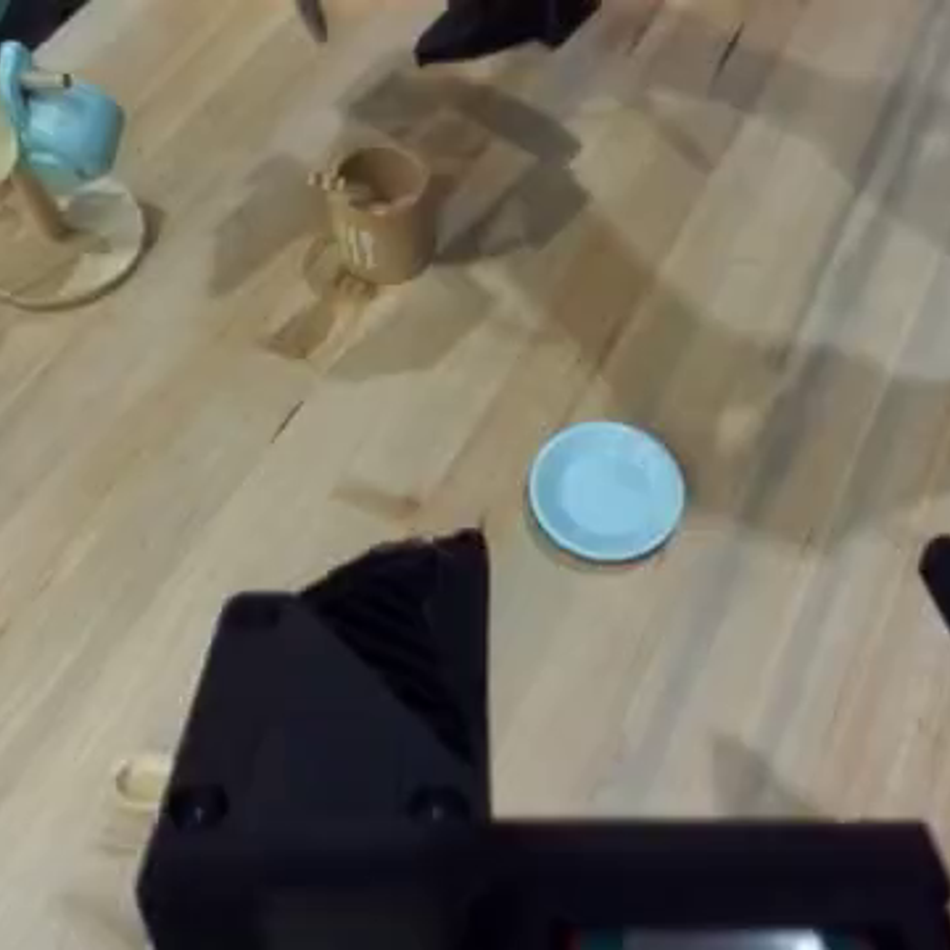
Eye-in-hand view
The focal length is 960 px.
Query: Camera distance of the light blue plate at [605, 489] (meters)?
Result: about 0.499 meters
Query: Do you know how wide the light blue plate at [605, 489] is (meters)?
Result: about 0.080 meters
